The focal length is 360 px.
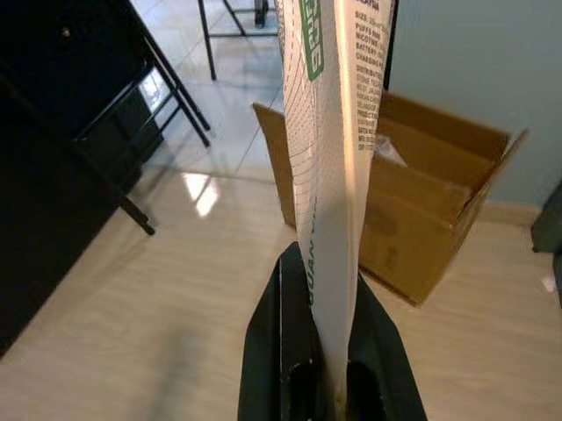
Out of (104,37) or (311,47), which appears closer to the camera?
(311,47)

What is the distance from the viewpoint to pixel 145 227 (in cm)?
101.9

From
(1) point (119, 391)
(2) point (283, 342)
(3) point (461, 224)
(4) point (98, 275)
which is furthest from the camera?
(4) point (98, 275)

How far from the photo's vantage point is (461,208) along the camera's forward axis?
53.2cm

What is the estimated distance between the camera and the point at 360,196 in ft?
0.198

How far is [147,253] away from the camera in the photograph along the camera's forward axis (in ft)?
3.296

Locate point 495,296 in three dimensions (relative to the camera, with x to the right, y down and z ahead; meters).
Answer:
(0.499, 0.210, 0.833)

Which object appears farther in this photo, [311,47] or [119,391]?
[119,391]

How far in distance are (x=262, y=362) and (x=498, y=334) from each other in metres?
0.907

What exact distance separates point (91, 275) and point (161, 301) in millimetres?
236

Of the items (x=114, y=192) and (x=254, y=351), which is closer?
(x=254, y=351)

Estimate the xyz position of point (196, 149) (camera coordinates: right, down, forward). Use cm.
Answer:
(-30.7, -20.3, 127.9)

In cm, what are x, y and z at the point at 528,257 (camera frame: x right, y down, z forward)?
(60.8, 12.7, 88.1)

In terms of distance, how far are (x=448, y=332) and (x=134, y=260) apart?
0.819 metres

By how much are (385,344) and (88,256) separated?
1.125 metres

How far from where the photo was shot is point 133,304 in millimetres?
911

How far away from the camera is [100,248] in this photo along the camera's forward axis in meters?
1.039

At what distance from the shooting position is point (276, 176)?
33.17 inches

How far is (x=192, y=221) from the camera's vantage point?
106.2cm

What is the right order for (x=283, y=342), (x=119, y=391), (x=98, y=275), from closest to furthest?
1. (x=283, y=342)
2. (x=119, y=391)
3. (x=98, y=275)

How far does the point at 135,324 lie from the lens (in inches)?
34.51

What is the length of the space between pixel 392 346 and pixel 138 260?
3.369 ft

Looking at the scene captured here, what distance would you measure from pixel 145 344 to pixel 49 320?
0.283m
